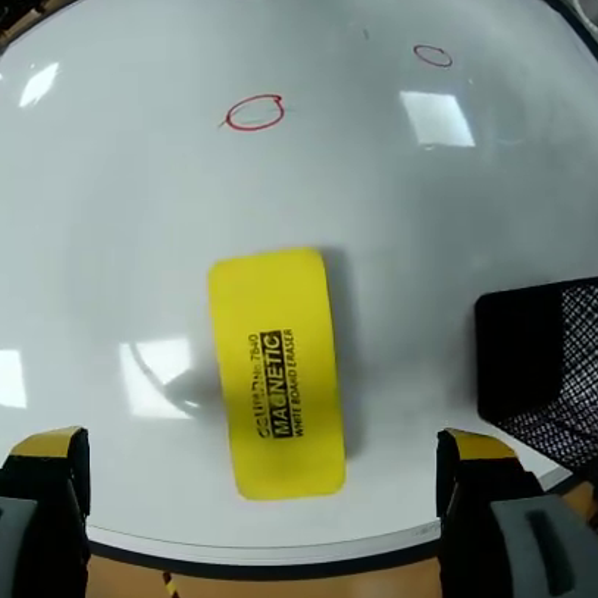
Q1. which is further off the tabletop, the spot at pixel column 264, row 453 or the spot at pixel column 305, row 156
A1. the spot at pixel column 264, row 453

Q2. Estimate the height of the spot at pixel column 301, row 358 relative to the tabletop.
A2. 0.026 m

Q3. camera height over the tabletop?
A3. 0.151 m

